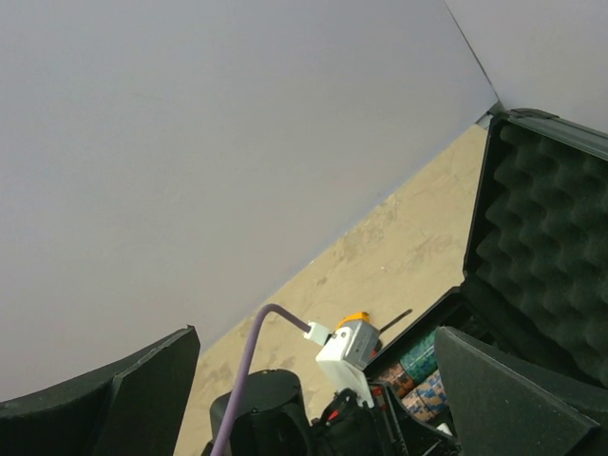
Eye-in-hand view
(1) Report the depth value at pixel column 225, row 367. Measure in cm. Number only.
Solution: 84.0
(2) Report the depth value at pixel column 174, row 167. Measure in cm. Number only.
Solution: 70.4
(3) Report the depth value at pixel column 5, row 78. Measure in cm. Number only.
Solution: 59.7
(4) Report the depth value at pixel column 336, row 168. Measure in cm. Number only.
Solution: 76.0
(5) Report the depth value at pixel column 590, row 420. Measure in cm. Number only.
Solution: 6.1
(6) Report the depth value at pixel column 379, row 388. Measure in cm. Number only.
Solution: 36.7
